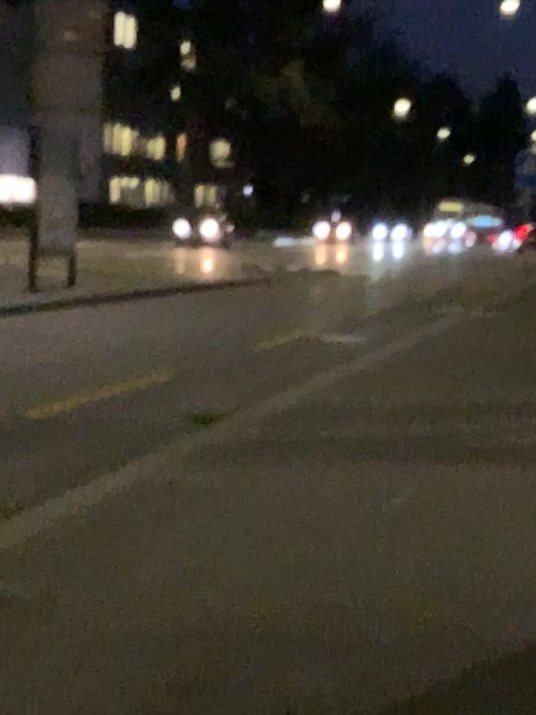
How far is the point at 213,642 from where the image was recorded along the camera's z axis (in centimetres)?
439

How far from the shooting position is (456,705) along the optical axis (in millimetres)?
3873

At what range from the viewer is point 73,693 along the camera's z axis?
12.7 ft

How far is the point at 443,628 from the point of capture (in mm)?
4623

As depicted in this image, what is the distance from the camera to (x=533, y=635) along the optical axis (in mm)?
4578
